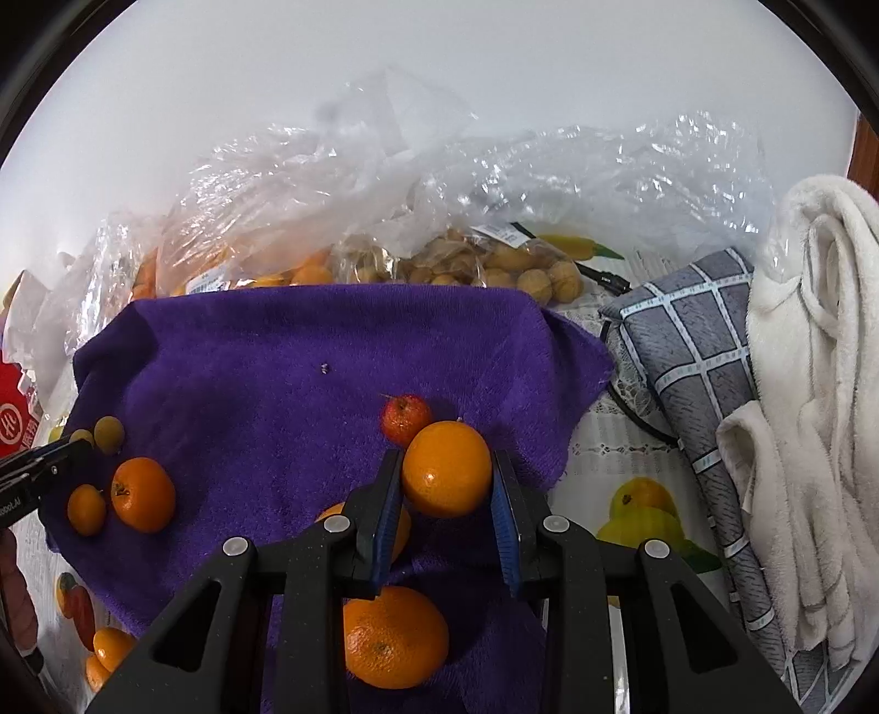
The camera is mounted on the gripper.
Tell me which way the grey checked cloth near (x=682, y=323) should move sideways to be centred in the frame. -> left
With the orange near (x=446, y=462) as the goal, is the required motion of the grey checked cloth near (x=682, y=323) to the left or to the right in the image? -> left
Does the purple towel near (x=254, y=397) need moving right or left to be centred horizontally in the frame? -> right
